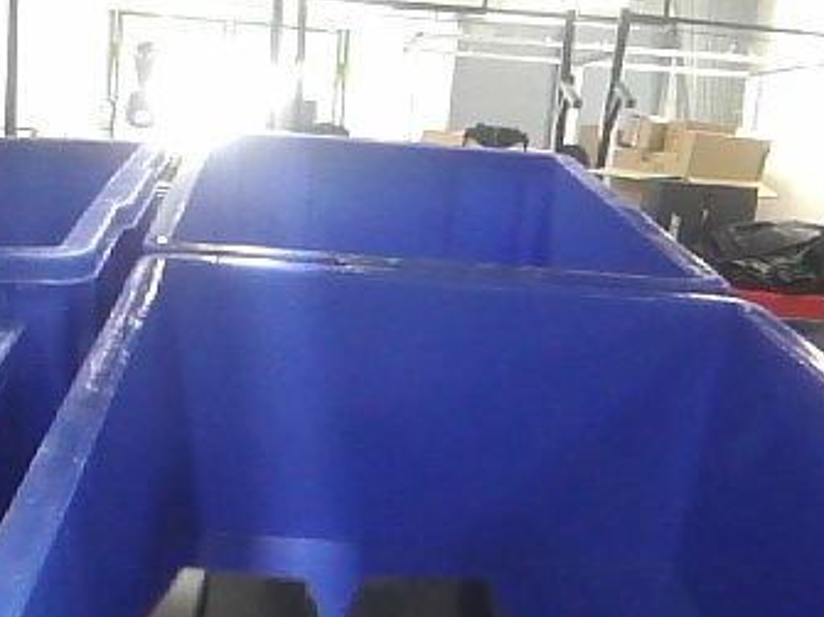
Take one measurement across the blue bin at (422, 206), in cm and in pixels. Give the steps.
True size ~ 34.7 cm
Edges: (172, 187), (655, 224)
Size in the image = sqrt((655 - 172)**2 + (224 - 187)**2) = 484 px
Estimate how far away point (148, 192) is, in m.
0.758
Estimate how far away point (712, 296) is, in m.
0.692
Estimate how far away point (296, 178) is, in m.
1.097
